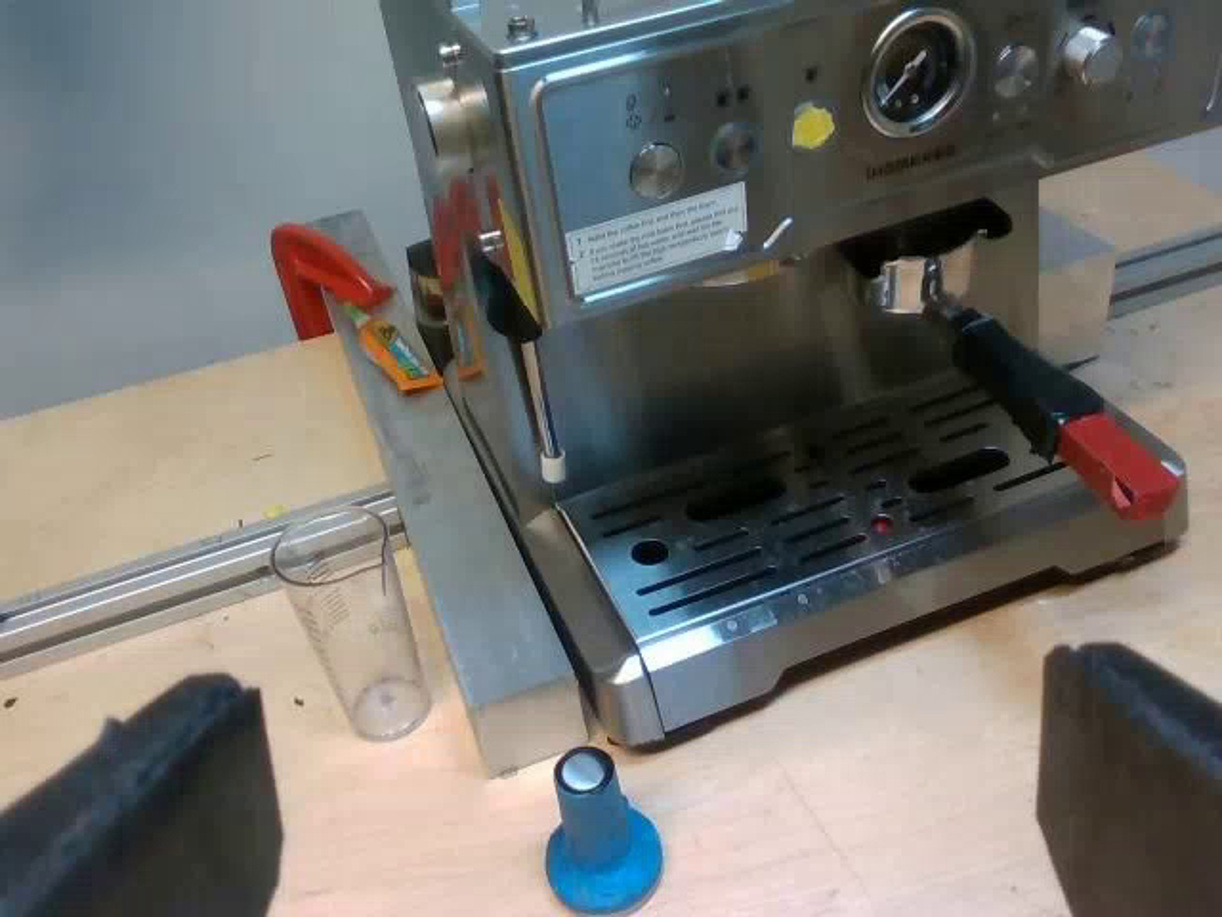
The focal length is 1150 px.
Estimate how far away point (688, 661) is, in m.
0.520
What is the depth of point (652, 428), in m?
0.606
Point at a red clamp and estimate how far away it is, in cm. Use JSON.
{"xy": [1114, 463], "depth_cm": 44.0}
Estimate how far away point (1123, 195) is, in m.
0.925
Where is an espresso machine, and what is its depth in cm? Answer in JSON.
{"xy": [778, 421], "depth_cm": 63.5}
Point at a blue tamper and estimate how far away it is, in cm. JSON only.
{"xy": [604, 849], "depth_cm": 47.3}
